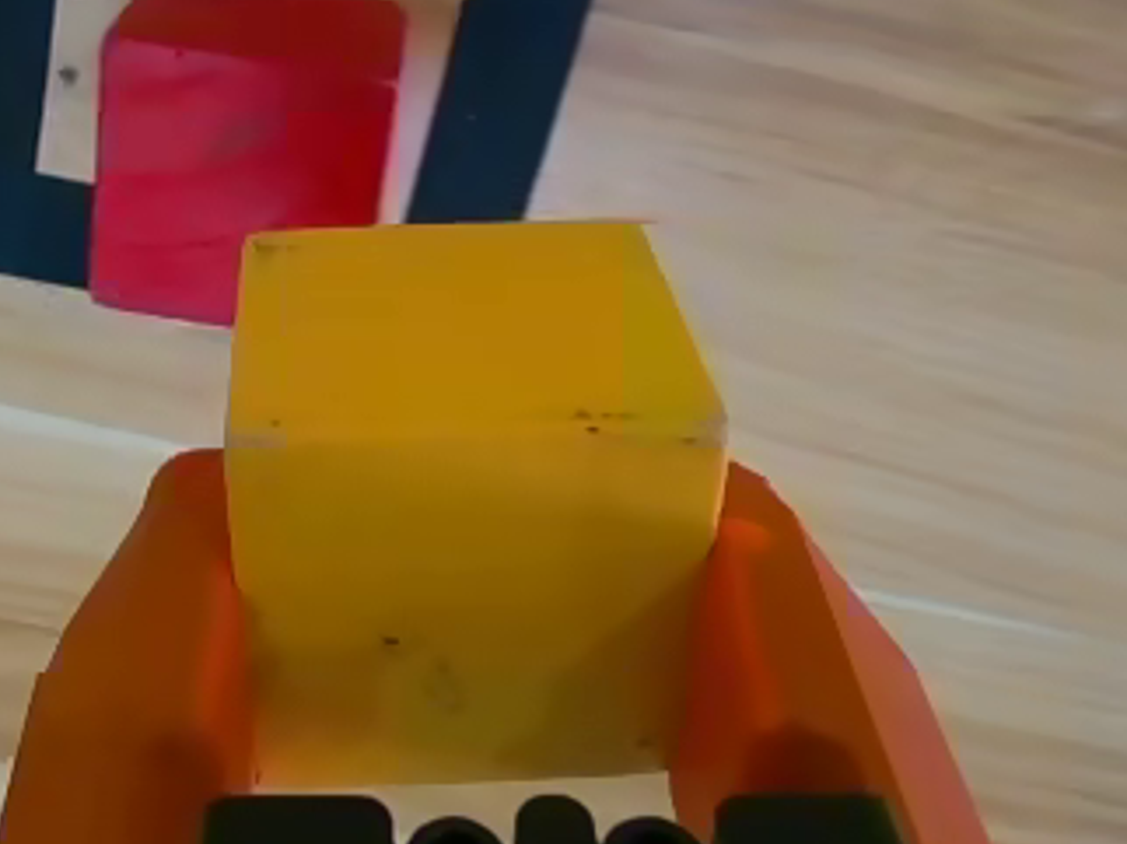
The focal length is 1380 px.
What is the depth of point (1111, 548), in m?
0.26
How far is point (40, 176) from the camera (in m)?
0.23
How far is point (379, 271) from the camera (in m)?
0.14
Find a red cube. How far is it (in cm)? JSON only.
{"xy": [243, 131], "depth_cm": 18.2}
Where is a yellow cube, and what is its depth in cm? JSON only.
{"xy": [470, 492], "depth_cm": 11.7}
